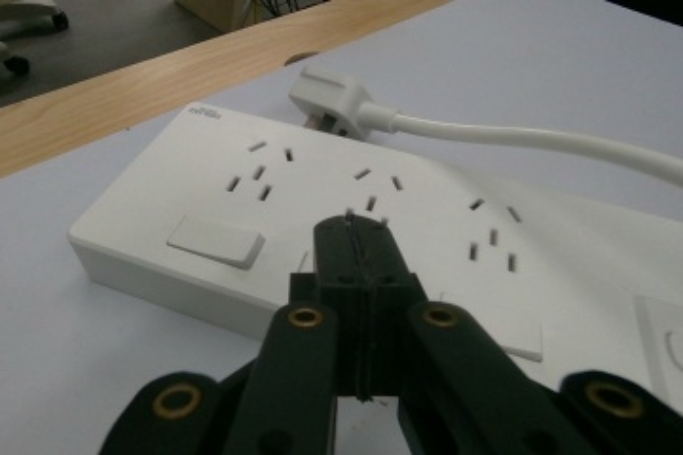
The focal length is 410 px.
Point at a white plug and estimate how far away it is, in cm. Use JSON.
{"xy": [334, 97], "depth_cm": 17.9}
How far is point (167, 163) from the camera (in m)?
0.159
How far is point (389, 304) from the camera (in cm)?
7.8
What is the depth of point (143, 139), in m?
0.206
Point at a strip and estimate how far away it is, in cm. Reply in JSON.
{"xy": [302, 190], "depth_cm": 15.2}
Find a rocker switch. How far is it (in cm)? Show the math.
Position in the image: (217, 239)
Edge pixels: (177, 226), (257, 251)
Size in the image = √((257 − 177)² + (251 − 226)²) = 84 px
Actual size ≈ 2.9 cm
Distance = focal length × actual size ÷ size in the image = 410 × 2.9 ÷ 84 = 14.2 cm
